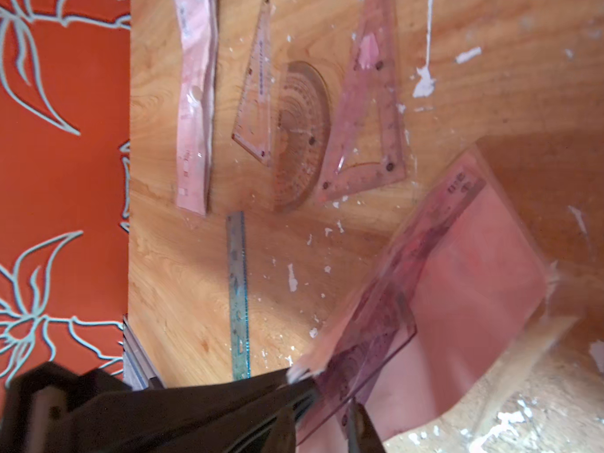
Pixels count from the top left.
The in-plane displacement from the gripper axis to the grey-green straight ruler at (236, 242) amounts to 82mm to the left and 28mm down.
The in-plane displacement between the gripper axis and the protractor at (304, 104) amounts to 15mm to the left and 81mm up.
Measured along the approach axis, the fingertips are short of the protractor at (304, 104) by 162mm.
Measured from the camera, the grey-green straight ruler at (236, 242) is 276mm away.
